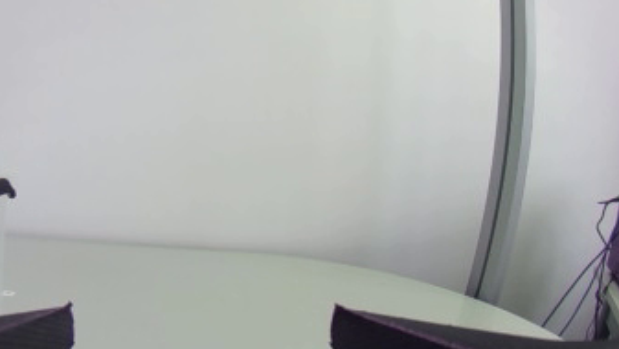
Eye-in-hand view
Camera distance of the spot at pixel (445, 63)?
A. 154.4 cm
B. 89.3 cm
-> B
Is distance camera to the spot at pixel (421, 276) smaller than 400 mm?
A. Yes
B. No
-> B
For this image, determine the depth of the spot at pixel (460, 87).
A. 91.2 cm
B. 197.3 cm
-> A
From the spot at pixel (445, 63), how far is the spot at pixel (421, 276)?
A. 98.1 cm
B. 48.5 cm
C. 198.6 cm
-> B
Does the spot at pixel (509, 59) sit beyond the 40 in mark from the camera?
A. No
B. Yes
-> A
